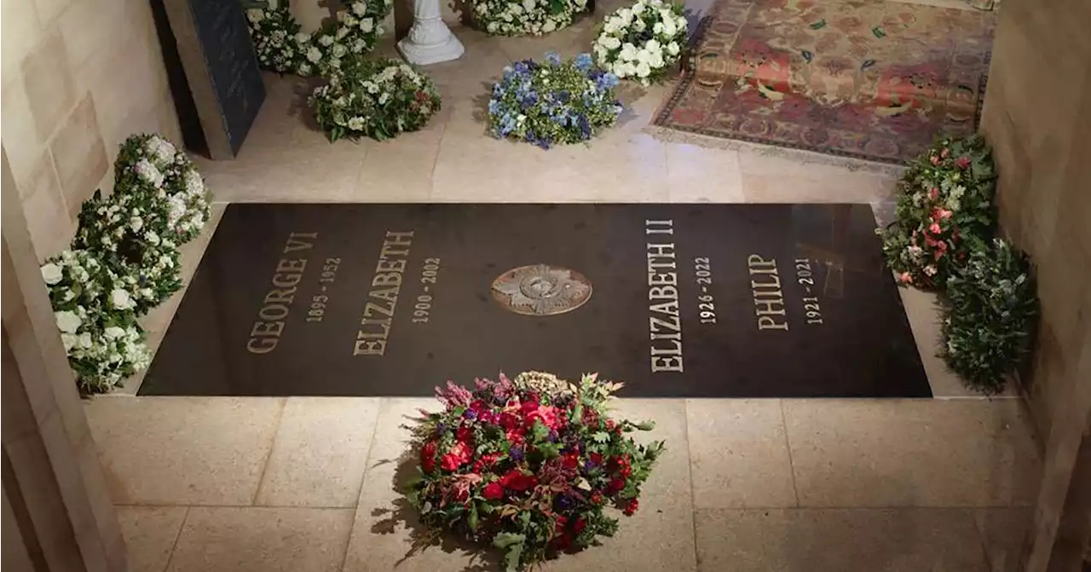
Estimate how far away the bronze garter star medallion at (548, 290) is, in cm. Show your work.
Edge pixels: (491, 290), (593, 290)
Real span ≈ 40.0 cm
Span in pixels = 593 − 491 = 102 px
Focal length ≈ 1170 px
Distance from the camera = focal length × real span / span in pixels = 1170 × 40.0 / 102 = 458.8 cm
